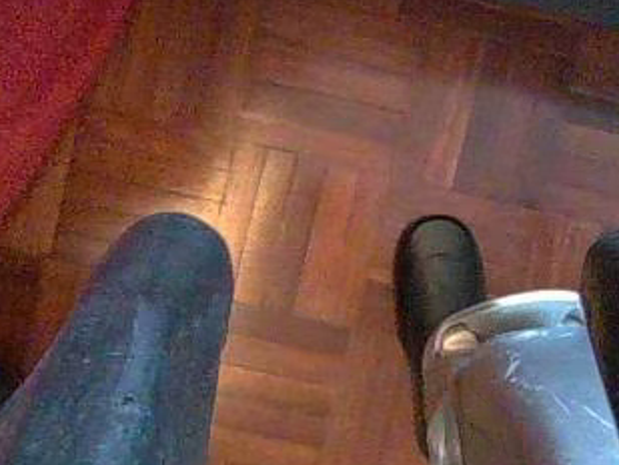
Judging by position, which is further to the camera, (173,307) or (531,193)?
(531,193)

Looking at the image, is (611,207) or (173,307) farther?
(611,207)

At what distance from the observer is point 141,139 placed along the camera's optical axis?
2.133 ft

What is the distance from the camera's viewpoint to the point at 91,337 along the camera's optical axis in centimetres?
7.1

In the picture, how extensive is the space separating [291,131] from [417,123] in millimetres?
102

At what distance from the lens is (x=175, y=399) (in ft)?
0.234

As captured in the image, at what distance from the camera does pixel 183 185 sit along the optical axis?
25.64 inches

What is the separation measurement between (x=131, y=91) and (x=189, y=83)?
47 millimetres

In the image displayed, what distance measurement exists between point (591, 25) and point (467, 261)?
21.6cm

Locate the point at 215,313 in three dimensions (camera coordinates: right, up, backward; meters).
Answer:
(-0.011, -0.009, -0.091)

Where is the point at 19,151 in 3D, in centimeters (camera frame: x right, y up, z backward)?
(-20.6, 5.8, -57.5)

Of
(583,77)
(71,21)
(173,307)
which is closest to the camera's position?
(173,307)

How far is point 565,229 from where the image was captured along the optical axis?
2.087 ft

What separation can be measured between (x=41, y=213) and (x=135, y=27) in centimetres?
16.8

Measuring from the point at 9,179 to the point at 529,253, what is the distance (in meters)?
0.403

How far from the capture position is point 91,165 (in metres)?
0.652

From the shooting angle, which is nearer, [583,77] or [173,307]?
[173,307]

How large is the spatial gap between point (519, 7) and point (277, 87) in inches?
8.06

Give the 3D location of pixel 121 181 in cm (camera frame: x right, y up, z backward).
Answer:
(-15.2, 4.1, -65.3)

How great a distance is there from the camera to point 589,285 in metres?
0.102

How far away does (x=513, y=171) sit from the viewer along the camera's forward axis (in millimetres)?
637

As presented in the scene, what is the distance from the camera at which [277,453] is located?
2.160ft

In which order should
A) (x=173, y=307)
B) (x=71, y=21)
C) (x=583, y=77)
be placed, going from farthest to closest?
(x=583, y=77)
(x=71, y=21)
(x=173, y=307)
